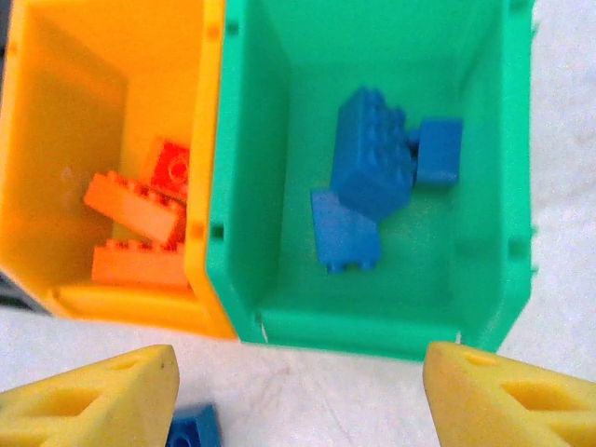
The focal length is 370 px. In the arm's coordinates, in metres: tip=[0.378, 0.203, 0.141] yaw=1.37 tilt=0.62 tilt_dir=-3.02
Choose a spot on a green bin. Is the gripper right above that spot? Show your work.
Green bin: pixel (372, 331)
Going straight down, the gripper lands at: (337, 320)
Error right in the image ≈ 0.016 m
Error up in the image ≈ -0.005 m
Image right, in the arm's axes = (cos(yaw), sin(yaw)) = (cos(1.37), sin(1.37)) = (0.199, 0.980)
Image up, in the arm's axes = (-sin(yaw), cos(yaw)) = (-0.980, 0.199)
Move = error right * image right + error up * image up = 0.016 * (0.199, 0.980) + (-0.005) * (-0.980, 0.199) = (0.008, 0.015) m
Target = tip + move = (0.378, 0.203) + (0.008, 0.015) = (0.386, 0.218) m
Length of the move = sqrt(0.008^2 + 0.015^2) = 0.017 m
Lined up (within 0.02 m)? 0.017 < 0.02, so yes
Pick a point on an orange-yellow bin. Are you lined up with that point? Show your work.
Orange-yellow bin: pixel (200, 186)
Going straight down, the gripper lands at: (337, 320)
Error right in the image ≈ -0.052 m
Error up in the image ≈ 0.059 m
Image right, in the arm's axes = (cos(yaw), sin(yaw)) = (cos(1.37), sin(1.37)) = (0.199, 0.980)
Image up, in the arm's axes = (-sin(yaw), cos(yaw)) = (-0.980, 0.199)
Move = error right * image right + error up * image up = -0.052 * (0.199, 0.980) + 0.059 * (-0.980, 0.199) = (-0.068, -0.039) m
Target = tip + move = (0.378, 0.203) + (-0.068, -0.039) = (0.310, 0.164) m
Length of the move = sqrt((-0.068)^2 + (-0.039)^2) = 0.078 m
Lined up (within 0.02 m)? 0.078 >= 0.02, so no
